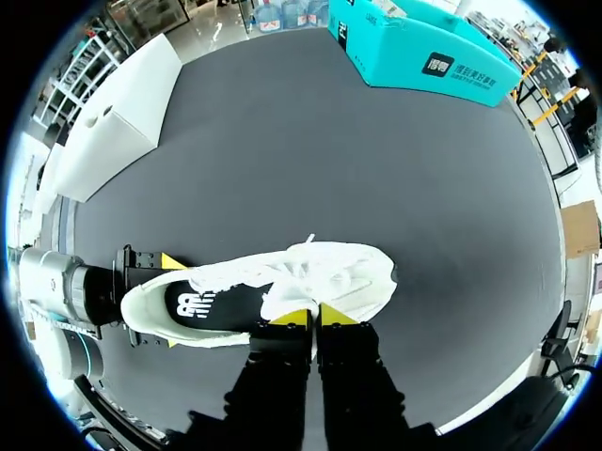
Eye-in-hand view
1. How far back from the lens is the point at (278, 200)?
(A) 11.6cm
(B) 24.4cm
B
2. What's the z-distance of the point at (244, 102) from the camera?
(A) 13.1cm
(B) 26.7cm
(C) 54.3cm
B
3. i need the depth for the point at (428, 375)
(A) 9.9cm
(B) 43.0cm
(C) 20.6cm
C
4. The point at (381, 322) vs the point at (380, 123): is the first one nearer the camera?
(A) No
(B) Yes
B
5. Would you say the point at (399, 156) lies more than 20cm from where the camera is?
(A) Yes
(B) No
A
6. Distance of the point at (473, 214) relative to the point at (380, 123)?
(A) 20.7cm
(B) 31.5cm
A
7. What is the distance between the camera and the point at (473, 214)?
(A) 24.1cm
(B) 45.1cm
(C) 84.3cm
(D) 12.9cm
A
